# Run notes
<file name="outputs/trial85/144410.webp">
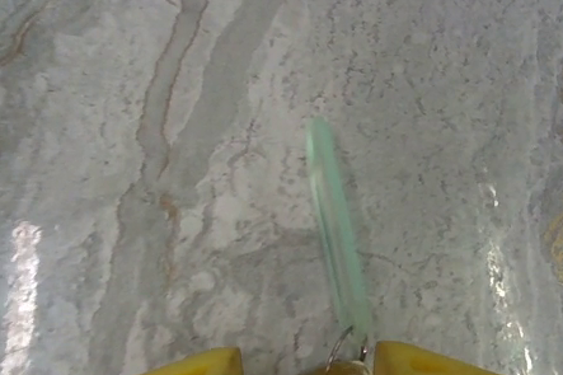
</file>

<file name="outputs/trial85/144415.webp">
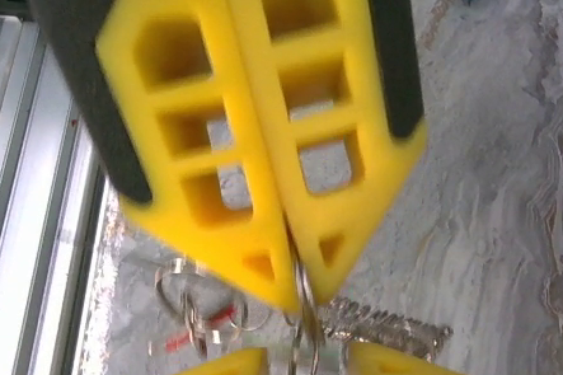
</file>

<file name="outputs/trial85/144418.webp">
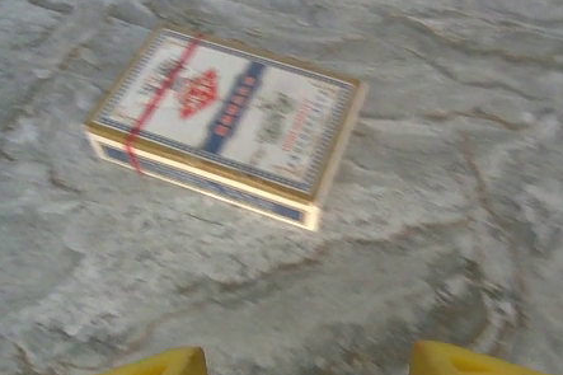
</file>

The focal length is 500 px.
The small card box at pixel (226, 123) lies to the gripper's left.
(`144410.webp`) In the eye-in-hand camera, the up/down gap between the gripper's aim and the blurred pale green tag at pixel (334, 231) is 1.1cm up.
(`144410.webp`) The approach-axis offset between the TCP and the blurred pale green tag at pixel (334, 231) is 3.1cm.
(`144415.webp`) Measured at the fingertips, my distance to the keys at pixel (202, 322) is 18.0cm.
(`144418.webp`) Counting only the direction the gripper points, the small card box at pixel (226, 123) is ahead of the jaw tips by 10.0cm.
